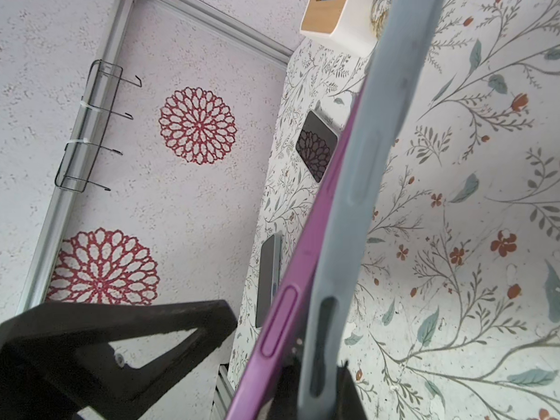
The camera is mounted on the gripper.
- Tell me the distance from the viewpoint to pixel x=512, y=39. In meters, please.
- approx. 0.217 meters
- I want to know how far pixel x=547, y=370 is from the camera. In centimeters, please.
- approx. 15.4 centimeters
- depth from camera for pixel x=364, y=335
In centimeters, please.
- approx. 30.0 centimeters
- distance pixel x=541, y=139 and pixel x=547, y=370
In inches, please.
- approx. 5.1 inches
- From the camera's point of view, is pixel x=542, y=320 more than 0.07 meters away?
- yes
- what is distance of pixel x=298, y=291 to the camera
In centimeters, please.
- approx. 8.1 centimeters
